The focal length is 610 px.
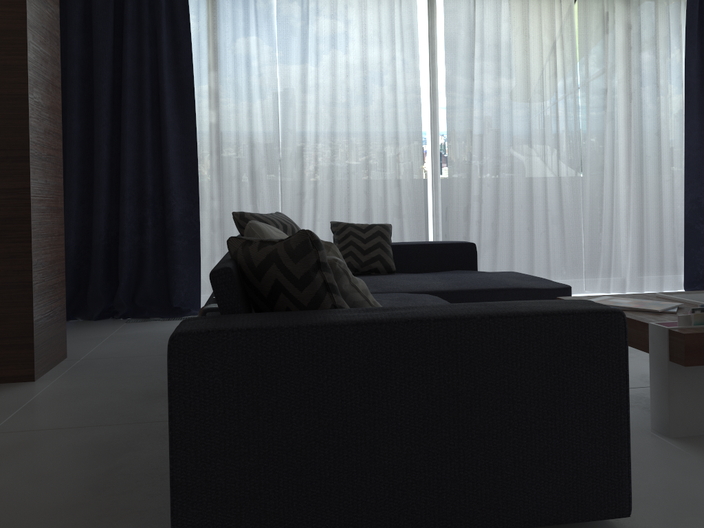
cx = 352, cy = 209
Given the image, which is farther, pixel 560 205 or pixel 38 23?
pixel 560 205

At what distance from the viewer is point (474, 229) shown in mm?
4760

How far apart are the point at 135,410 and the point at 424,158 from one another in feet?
10.3

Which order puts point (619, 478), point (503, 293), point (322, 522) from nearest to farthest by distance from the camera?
point (322, 522) < point (619, 478) < point (503, 293)

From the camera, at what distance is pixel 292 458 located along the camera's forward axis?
1.25 m

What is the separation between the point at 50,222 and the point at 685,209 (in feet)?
15.4

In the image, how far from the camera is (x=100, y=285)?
4.28 metres

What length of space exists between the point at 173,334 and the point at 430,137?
151 inches

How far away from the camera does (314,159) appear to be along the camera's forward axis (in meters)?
4.61

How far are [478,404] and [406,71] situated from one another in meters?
3.74

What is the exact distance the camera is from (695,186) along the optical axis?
501 centimetres

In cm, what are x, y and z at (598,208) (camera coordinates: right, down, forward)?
(198, -1, 488)

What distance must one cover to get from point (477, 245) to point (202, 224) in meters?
2.11

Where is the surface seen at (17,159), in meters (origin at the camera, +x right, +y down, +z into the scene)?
(-1.49, -0.22, 2.71)

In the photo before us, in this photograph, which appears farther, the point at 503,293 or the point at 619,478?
the point at 503,293

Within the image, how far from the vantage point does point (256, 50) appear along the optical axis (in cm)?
455

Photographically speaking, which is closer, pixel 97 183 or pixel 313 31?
pixel 97 183

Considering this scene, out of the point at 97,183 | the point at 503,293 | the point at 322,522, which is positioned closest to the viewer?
the point at 322,522

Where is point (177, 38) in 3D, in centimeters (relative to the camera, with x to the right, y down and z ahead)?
(-126, -125, 441)

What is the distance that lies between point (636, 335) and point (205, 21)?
371 centimetres

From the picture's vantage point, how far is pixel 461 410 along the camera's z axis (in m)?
1.30

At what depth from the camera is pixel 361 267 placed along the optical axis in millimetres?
3792

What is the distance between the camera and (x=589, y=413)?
135cm
